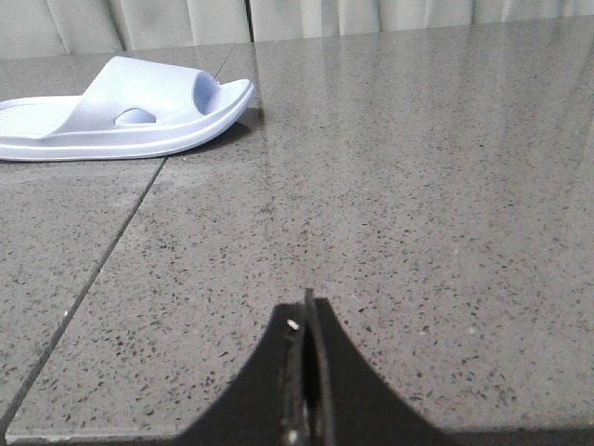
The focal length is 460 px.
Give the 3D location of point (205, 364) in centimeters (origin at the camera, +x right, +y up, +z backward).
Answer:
(-3.6, -6.1, -18.5)

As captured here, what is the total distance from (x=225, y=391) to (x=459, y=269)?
171 millimetres

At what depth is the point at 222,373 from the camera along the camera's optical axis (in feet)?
0.59

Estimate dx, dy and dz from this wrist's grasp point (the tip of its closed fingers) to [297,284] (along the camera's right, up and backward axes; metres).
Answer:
(-0.001, -0.003, -0.105)

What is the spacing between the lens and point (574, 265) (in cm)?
21.7

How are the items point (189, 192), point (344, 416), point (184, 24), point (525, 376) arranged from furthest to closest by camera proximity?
point (184, 24)
point (189, 192)
point (525, 376)
point (344, 416)

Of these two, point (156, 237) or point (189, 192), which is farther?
point (189, 192)

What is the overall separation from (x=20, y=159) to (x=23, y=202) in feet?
0.24

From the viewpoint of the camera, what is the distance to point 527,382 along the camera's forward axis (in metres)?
0.17

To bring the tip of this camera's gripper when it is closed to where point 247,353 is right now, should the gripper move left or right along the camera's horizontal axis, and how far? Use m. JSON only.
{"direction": "left", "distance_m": 0.022}

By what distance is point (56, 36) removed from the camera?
0.70 m

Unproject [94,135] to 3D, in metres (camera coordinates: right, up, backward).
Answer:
(-0.155, 0.059, -0.355)

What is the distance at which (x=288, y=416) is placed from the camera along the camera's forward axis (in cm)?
6.9

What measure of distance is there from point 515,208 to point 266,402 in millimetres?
233

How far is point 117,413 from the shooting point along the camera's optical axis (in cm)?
17.0

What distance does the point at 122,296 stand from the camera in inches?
8.84

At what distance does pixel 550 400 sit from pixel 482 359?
26 mm

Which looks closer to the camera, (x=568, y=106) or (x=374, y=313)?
(x=374, y=313)

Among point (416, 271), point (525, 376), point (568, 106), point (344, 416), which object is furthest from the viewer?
point (568, 106)

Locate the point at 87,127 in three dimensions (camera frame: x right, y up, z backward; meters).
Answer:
(-0.158, 0.065, -0.353)

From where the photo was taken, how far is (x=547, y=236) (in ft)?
0.78

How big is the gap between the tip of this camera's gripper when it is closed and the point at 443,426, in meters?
0.07

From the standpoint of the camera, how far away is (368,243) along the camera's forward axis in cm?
24.5

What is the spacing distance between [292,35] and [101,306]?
22.67 inches

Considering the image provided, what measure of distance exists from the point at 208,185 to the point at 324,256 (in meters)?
0.12

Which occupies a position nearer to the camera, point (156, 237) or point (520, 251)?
point (520, 251)

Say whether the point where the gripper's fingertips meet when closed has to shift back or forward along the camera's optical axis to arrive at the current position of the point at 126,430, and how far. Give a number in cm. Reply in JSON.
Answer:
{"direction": "forward", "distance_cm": 4.7}
